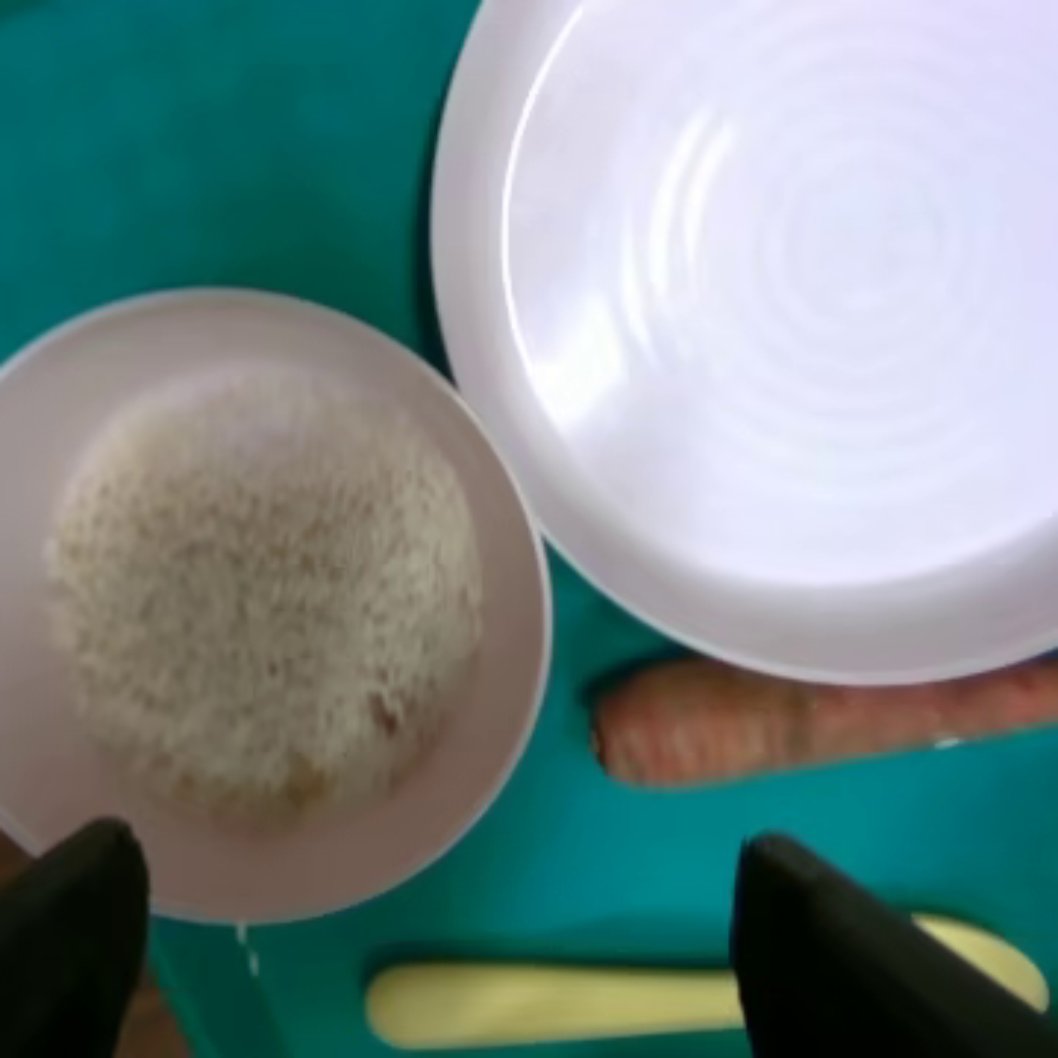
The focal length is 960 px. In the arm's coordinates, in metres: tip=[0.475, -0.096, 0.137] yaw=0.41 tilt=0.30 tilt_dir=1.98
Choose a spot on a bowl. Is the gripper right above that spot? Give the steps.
Bowl: at (1, 665)
Spot straight below the gripper: (439, 609)
Offset right in the image ≈ -0.086 m
Offset up in the image ≈ -0.007 m
Image right, in the arm's axes = (cos(yaw), sin(yaw)) = (cos(0.41), sin(0.41)) = (0.917, 0.399)
Image up, in the arm's axes = (-sin(yaw), cos(yaw)) = (-0.399, 0.917)
Move = offset right · image right + offset up · image up = -0.086 · (0.917, 0.399) + (-0.007) · (-0.399, 0.917) = (-0.076, -0.041) m
New position = tip + move = (0.475, -0.096) + (-0.076, -0.041) = (0.399, -0.137) m
Distance to move = √((-0.076)² + (-0.041)²) = 0.086 m
Lined up (within 0.02 m)? 0.086 ≥ 0.02, so no
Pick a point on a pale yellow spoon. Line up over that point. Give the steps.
Pale yellow spoon: at (445, 1003)
Spot straight below the gripper: (439, 609)
Offset right in the image ≈ 0.003 m
Offset up in the image ≈ -0.099 m
Image right, in the arm's axes = (cos(yaw), sin(yaw)) = (cos(0.41), sin(0.41)) = (0.917, 0.399)
Image up, in the arm's axes = (-sin(yaw), cos(yaw)) = (-0.399, 0.917)
Move = offset right · image right + offset up · image up = 0.003 · (0.917, 0.399) + (-0.099) · (-0.399, 0.917) = (0.042, -0.090) m
New position = tip + move = (0.475, -0.096) + (0.042, -0.090) = (0.517, -0.186) m
Distance to move = √(0.042² + (-0.090)²) = 0.099 m
Lined up before the move (within 0.02 m)? 0.099 ≥ 0.02, so no
